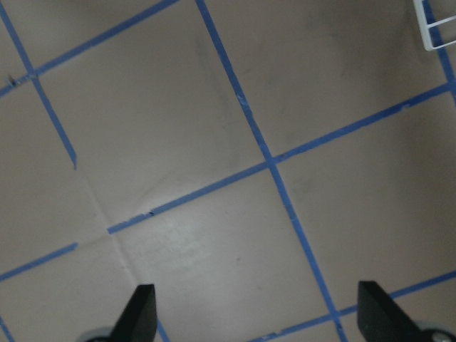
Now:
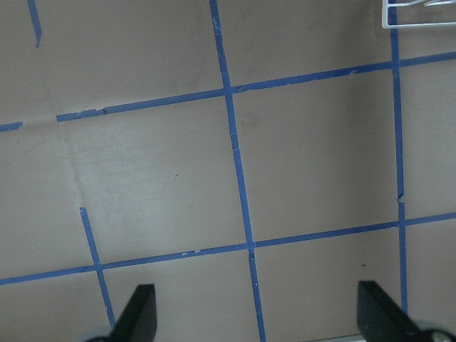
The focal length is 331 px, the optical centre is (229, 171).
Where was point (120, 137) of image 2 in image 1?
[173, 235]
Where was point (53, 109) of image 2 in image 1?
[103, 223]
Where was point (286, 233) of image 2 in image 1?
hidden
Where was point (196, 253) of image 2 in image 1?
[277, 334]
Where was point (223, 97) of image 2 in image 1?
[267, 169]
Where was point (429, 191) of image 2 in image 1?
out of view
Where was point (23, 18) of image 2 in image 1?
[54, 145]
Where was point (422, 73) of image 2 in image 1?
out of view
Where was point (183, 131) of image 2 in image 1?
[234, 214]
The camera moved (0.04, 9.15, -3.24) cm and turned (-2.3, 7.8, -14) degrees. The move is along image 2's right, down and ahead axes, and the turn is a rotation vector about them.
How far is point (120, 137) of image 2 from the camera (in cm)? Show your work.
Match in image 1: (173, 235)
Lens distortion: small
Without the rotation = (173, 235) rotated by (2.3, -7.8, 14) degrees = (113, 202)
Parallax in y = 202 - 137 = 65 px
Pixels from centre = 202 - 171 = 31 px
Depth = (focal length · move down - pixels from centre · move ahead) / parallax = (331 · 9.15 - 31 · (-3.24)) / 65 = (3028.65 - (-100.44)) / 65 = 3129.09 / 65 = 48.1 cm
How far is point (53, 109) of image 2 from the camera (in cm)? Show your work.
Match in image 1: (103, 223)
Lens distortion: small
Without the rotation = (103, 223) rotated by (2.3, -7.8, 14) degrees = (41, 173)
Parallax in y = 173 - 109 = 64 px
Pixels from centre = 173 - 171 = 2 px
Depth = (focal length · move down - pixels from centre · move ahead) / parallax = (331 · 9.15 - 2 · (-3.24)) / 64 = (3028.65 - (-6.48)) / 64 = 3035.13 / 64 = 47.4 cm
